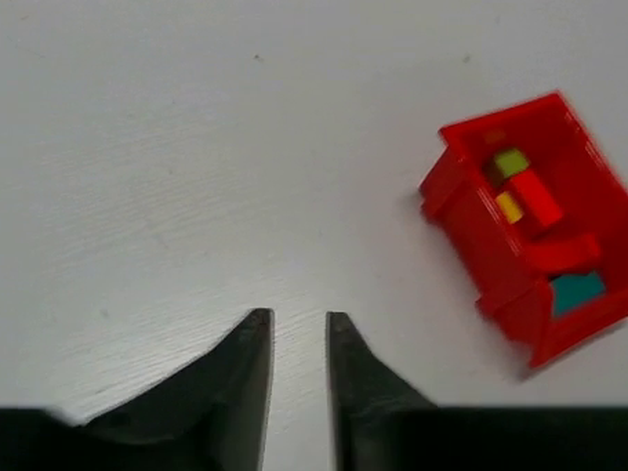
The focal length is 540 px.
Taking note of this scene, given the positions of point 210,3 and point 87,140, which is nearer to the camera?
point 87,140

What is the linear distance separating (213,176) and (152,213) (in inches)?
2.22

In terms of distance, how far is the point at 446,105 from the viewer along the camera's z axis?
20.07 inches

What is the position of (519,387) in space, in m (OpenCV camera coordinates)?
(0.155, 0.114, 0.400)

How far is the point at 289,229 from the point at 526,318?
0.19 metres

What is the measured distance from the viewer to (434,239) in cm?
44.3

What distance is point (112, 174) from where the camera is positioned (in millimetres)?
416

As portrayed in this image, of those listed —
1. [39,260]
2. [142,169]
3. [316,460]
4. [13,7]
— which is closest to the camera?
[316,460]

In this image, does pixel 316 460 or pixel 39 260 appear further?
pixel 39 260

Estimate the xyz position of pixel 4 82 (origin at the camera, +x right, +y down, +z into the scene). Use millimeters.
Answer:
(-245, -121, 433)

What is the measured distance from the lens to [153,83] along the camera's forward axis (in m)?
0.46

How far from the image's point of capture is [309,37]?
0.51 m

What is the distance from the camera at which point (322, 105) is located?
48.2 centimetres

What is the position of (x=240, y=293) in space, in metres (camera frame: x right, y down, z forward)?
(-0.053, 0.042, 0.393)

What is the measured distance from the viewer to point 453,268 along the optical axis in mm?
435

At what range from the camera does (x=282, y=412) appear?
0.36m

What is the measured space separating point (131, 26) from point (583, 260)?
16.79 inches

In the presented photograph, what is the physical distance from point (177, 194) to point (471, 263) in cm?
23.5

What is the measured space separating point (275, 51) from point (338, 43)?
0.06 metres

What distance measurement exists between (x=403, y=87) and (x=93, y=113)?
0.895 feet

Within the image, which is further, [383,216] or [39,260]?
[383,216]

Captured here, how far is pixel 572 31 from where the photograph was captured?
591 mm

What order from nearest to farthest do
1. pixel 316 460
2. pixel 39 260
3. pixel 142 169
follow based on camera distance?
pixel 316 460
pixel 39 260
pixel 142 169
